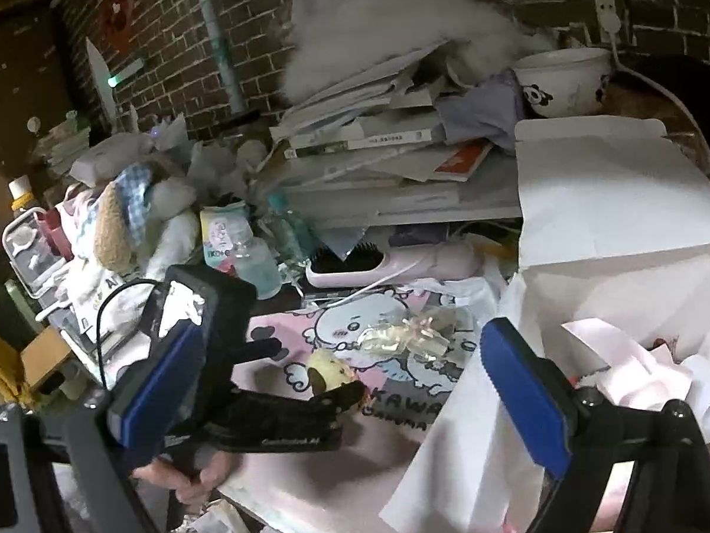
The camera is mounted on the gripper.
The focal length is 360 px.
How wide must the gripper open to fit around the bottle located at (250, 254) (centimetres)? Just the number. Answer: 4.8
Of the two, the white box and the bottle located at (250, 254), which one is farther back? Answer: bottle
Straight-line distance, the bottle located at (250, 254) to the white box located at (628, 238) (centimetres)? Just the number. Answer: 37.4
